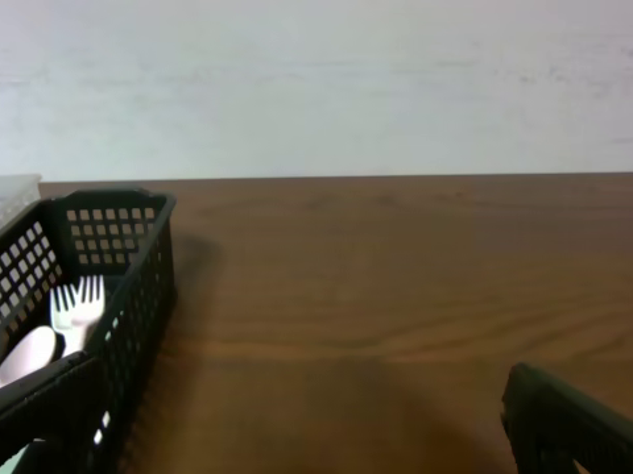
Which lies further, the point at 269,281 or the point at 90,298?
the point at 269,281

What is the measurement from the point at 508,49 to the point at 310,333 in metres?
0.435

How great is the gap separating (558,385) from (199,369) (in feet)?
0.929

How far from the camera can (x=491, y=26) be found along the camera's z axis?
1.706 ft

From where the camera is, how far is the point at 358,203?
548mm

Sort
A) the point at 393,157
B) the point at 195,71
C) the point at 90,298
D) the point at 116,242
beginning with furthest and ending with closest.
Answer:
the point at 393,157
the point at 195,71
the point at 116,242
the point at 90,298

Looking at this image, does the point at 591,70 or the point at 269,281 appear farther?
the point at 591,70

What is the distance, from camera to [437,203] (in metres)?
0.542

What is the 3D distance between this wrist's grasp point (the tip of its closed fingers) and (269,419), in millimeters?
208

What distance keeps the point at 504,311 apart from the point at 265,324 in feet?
0.663

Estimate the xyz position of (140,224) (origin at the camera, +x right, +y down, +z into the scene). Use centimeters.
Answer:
(-16.3, -1.2, 38.9)

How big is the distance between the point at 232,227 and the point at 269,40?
0.774ft

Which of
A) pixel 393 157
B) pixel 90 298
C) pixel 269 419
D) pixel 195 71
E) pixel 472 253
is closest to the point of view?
pixel 269 419

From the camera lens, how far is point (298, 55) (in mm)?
534

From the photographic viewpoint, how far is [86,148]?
0.595 meters

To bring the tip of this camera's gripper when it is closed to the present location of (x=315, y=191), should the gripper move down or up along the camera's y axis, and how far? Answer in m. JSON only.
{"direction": "up", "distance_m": 0.096}

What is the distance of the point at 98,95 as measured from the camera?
55.6cm

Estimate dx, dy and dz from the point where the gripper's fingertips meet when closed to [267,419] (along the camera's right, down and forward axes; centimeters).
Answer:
(-2.9, 8.7, 18.8)

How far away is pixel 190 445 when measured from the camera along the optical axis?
266 mm

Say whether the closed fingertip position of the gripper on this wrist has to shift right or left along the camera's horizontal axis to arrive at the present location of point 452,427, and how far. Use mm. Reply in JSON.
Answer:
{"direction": "right", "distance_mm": 90}

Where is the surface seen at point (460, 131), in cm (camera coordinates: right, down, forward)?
(19.6, -14.4, 58.7)

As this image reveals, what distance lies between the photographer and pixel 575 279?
15.86 inches

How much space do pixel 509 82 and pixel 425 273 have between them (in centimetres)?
30.6

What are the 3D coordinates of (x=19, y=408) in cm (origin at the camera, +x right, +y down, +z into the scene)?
(-5.1, 2.9, 7.1)

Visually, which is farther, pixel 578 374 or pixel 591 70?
pixel 591 70

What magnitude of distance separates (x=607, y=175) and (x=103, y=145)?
2.320ft

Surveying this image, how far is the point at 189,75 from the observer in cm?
54.5
